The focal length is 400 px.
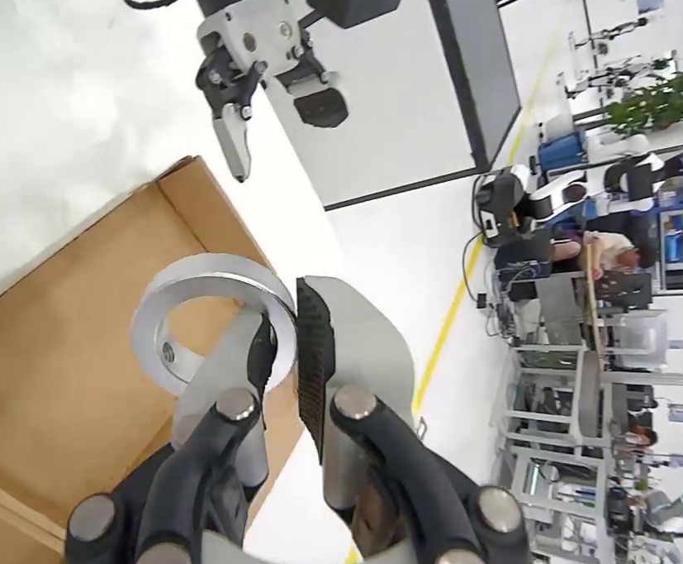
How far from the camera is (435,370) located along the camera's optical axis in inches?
97.45

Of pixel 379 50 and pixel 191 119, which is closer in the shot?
pixel 191 119

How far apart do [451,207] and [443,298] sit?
0.671m

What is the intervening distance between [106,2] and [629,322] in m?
3.816

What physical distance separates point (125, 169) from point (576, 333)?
12.896ft

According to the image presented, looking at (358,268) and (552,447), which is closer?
(358,268)

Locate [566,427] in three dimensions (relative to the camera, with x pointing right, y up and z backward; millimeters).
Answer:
(1846, -1200, -3235)

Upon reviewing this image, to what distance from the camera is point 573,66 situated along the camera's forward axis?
5.455m

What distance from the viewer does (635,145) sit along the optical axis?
3.447 metres

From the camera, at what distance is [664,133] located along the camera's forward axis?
13.017ft

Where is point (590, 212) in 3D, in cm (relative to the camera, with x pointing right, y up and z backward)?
(222.2, 62.0, -361.9)

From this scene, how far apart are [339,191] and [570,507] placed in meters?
3.121

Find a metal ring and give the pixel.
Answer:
(213, 270)

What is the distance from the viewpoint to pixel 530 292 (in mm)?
3520

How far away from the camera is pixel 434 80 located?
2.349ft

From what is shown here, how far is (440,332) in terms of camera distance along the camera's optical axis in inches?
101.31

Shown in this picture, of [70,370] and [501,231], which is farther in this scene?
[501,231]

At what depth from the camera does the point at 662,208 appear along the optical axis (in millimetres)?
3538
